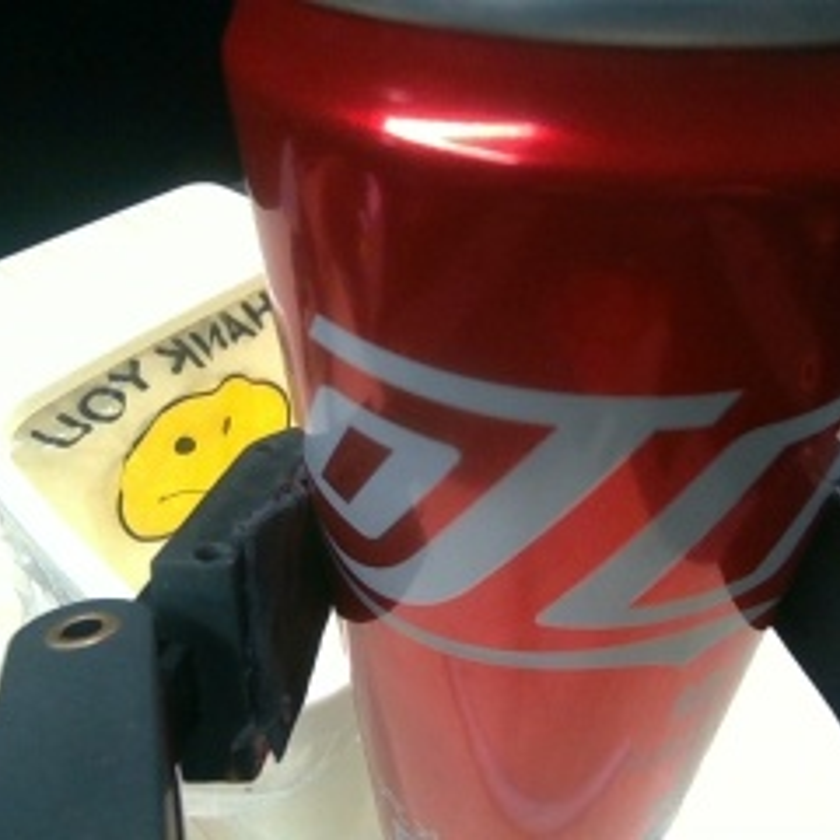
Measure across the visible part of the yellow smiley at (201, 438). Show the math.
True span: about 7.6 cm
Edge pixels: (119, 516), (262, 382)
Span in pixels = sqrt((262 - 119)^2 + (516 - 382)^2) = 196 px
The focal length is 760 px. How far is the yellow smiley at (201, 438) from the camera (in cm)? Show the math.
Depth = focal length * true span / span in pixels = 760 * 7.6 / 196 = 29.5 cm
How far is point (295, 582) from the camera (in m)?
0.082
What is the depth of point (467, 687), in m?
0.079
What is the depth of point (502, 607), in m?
0.070
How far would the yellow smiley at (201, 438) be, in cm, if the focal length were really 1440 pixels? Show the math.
Depth = focal length * true span / span in pixels = 1440 * 7.6 / 196 = 55.8 cm
